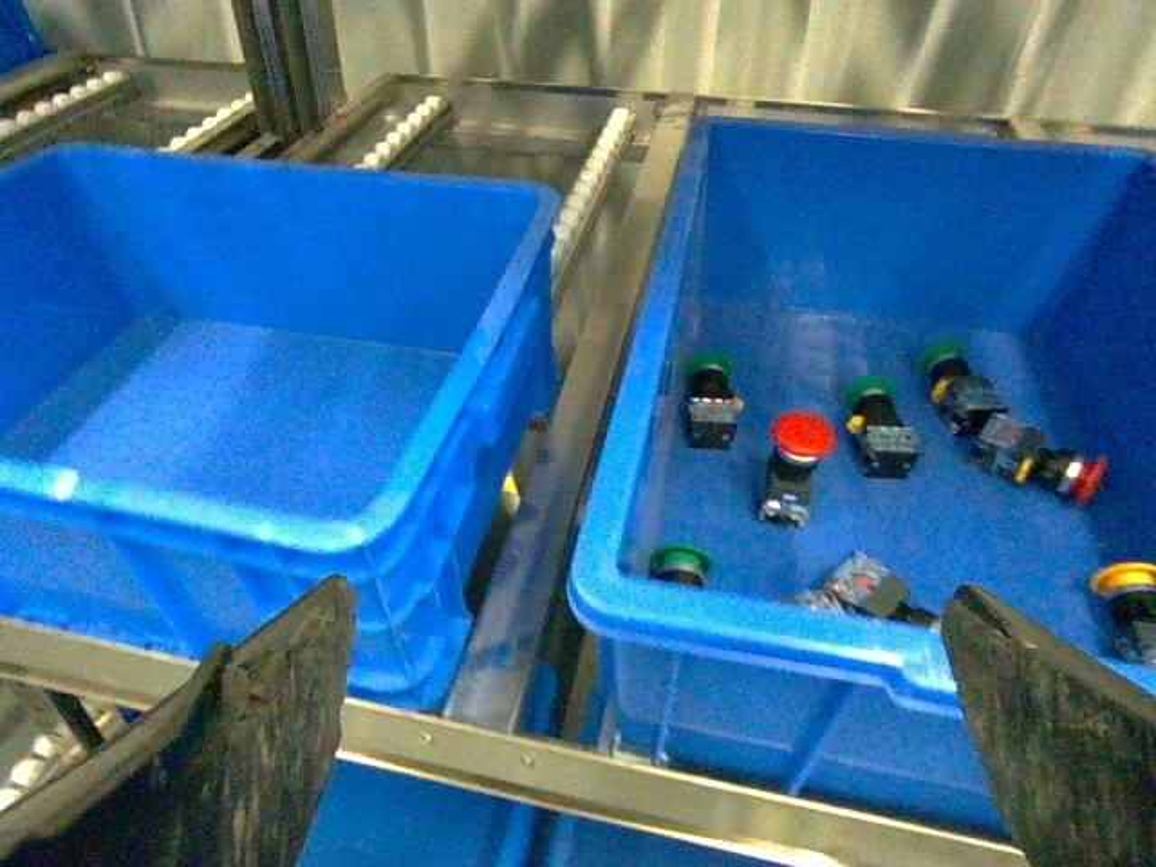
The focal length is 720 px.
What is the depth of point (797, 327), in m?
0.678
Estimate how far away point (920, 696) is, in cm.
23.6
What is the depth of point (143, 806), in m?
0.061
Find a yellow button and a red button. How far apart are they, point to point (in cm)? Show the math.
Yellow button: pixel (1124, 577), depth ≈ 42.3 cm
Red button: pixel (804, 436), depth ≈ 48.4 cm
Difference in the image plane ≈ 19.1 cm
Depth difference = 48.4 - 42.3 = 6.1 cm
Total distance = √(difference in the image plane² + depth difference²) = √(19.1² + 6.1²) = 20.1 cm
